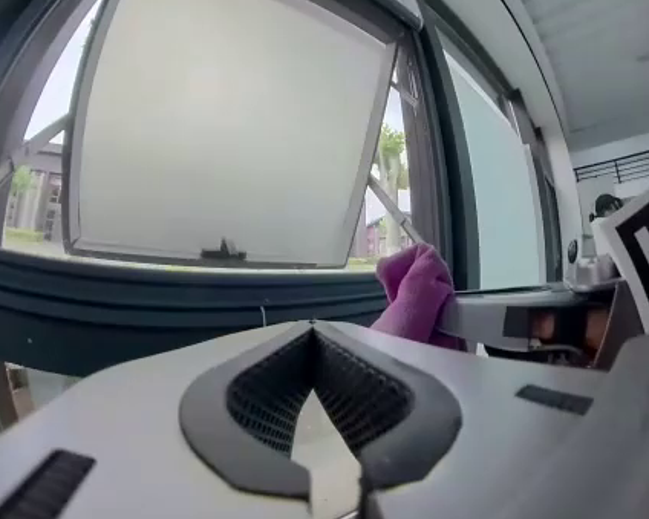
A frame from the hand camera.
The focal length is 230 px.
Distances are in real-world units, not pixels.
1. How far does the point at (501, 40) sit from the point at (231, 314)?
Approximately 222.5 cm
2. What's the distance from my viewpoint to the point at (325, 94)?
Approximately 52.7 cm
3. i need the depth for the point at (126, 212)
Approximately 39.9 cm
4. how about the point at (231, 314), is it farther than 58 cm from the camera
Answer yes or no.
No
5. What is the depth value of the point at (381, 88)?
Approximately 58.2 cm
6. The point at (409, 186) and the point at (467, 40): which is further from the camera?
The point at (467, 40)
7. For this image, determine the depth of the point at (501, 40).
Approximately 96.5 cm
